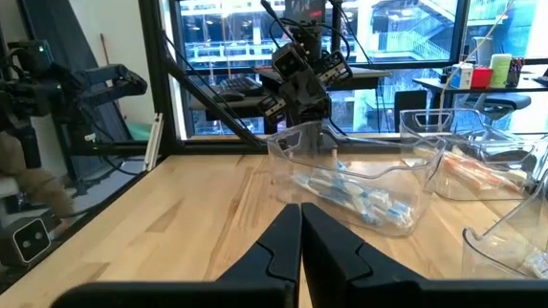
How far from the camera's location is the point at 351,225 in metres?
0.444

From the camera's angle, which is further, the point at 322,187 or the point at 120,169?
the point at 120,169

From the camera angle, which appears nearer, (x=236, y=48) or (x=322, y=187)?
(x=322, y=187)

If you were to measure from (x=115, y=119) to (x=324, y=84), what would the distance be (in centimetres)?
310.0

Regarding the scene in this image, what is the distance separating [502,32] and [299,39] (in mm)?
3865

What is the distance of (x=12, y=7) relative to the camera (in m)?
2.209

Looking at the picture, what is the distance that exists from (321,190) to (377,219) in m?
0.118

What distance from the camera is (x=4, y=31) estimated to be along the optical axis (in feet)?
7.356

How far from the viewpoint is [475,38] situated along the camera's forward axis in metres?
3.411

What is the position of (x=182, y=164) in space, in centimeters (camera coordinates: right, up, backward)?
(-21.2, -2.3, -71.7)

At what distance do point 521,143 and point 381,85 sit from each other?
2.250 feet

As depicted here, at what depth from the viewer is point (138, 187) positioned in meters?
0.594

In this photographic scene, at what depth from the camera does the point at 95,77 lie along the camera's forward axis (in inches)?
30.41

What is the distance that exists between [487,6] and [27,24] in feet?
13.947

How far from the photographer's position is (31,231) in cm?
37.5

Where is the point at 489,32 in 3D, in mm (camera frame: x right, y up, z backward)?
(2219, 1257, -3180)

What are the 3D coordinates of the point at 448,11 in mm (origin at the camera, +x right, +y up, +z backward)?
(1881, 1545, -3343)

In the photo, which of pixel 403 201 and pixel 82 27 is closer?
pixel 403 201

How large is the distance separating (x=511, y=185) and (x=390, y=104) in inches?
127.21

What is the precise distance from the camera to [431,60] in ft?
11.459

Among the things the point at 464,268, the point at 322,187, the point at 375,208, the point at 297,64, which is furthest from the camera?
the point at 297,64

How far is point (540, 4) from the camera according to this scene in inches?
128.84

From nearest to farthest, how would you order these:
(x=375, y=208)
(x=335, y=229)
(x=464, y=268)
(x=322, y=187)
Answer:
(x=335, y=229), (x=464, y=268), (x=375, y=208), (x=322, y=187)
